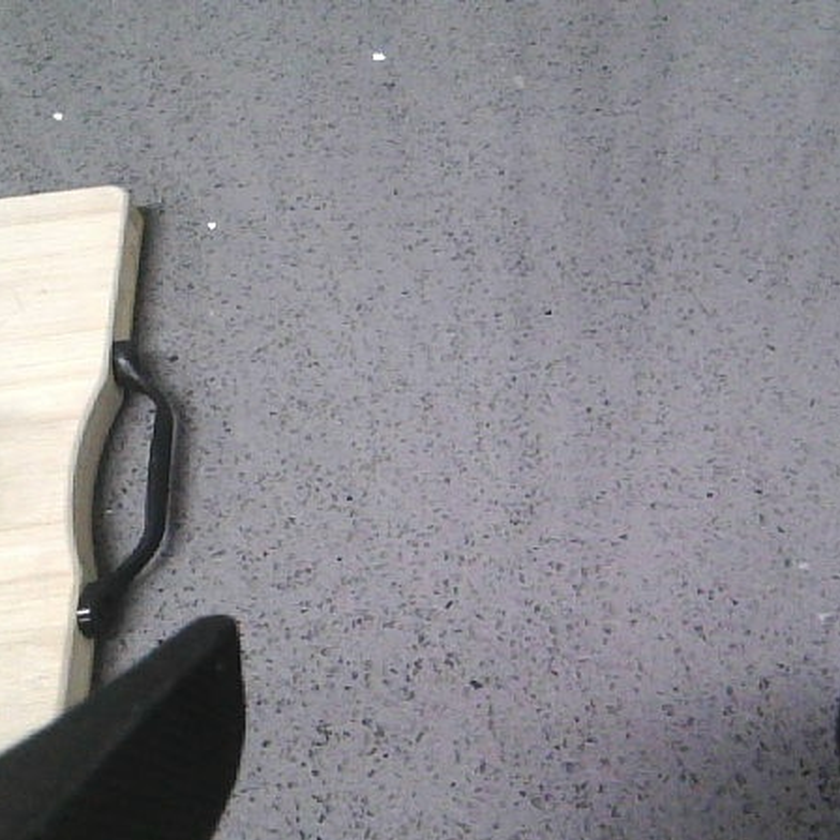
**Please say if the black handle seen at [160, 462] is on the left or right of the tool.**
left

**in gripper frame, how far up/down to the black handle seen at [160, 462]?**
down 0.054 m

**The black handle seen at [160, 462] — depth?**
0.325 m

